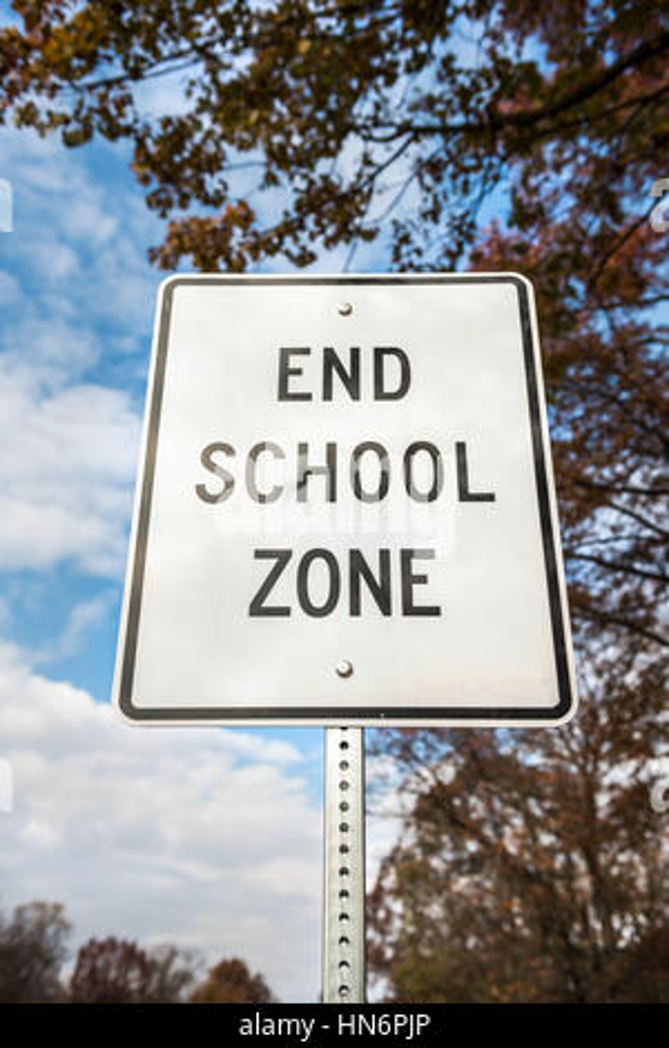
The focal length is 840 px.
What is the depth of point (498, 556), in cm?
135.4
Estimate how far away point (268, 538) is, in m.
1.354
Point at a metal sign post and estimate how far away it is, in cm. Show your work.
Position in the image: (344, 868)
Endpoints: (344, 728), (344, 1002)
Size in pixels = 1002 - 728 = 274 px
Physical size: about 38.0 cm
Distance from the camera = focal length * physical size / size in pixels = 840 * 38.0 / 274 = 116.5 cm
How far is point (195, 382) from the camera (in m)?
1.526
